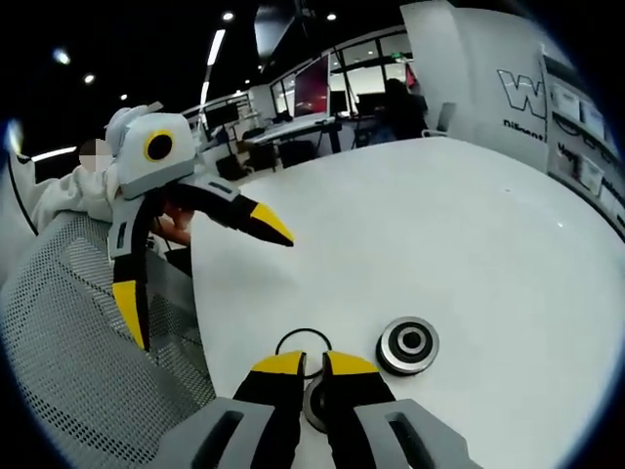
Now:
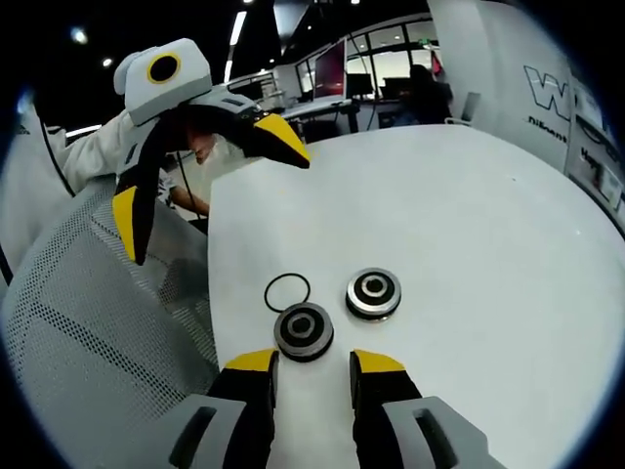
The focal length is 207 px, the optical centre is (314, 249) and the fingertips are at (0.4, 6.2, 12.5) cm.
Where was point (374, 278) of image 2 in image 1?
[411, 331]
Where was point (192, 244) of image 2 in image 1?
[172, 283]
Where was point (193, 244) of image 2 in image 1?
[173, 283]
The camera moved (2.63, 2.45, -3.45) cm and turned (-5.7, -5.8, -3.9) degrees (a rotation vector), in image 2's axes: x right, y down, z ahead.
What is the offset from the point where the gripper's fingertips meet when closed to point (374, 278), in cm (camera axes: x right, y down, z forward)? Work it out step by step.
Same point in image 1: (411, 331)
Lens distortion: too large to triangulate
Estimated depth ≈ 15.5 cm
Right of the camera ≈ 4.6 cm
Down from the camera ≈ 2.3 cm
From the fingertips = (right, down, depth) - fingertips = (4.6, 2.3, 15.5) - (0.4, 6.2, 12.5) = (4.2, -3.9, 3.0) cm
Would closing now pinch that exact spot? no
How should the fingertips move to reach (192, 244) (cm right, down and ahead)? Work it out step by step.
Same point in image 1: (172, 283)
Lens distortion: too large to triangulate
Estimated depth ≈ 25.8 cm
Right of the camera ≈ -17.3 cm
Down from the camera ≈ -0.6 cm
From the fingertips = (right, down, depth) - fingertips = (-17.3, -0.6, 25.8) - (0.4, 6.2, 12.5) = (-17.7, -6.8, 13.3) cm
Would closing now pinch that exact spot? no
